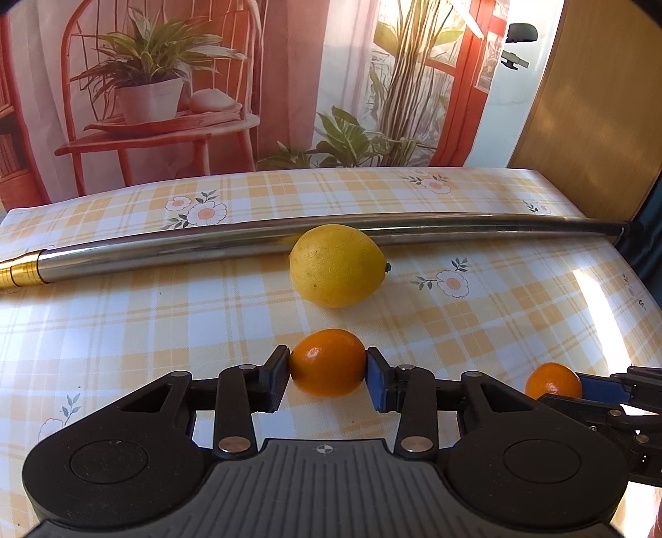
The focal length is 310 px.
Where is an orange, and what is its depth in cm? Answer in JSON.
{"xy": [327, 363], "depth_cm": 12.8}
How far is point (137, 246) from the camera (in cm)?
20.1
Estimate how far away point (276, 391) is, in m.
0.108
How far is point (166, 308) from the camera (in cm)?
19.5
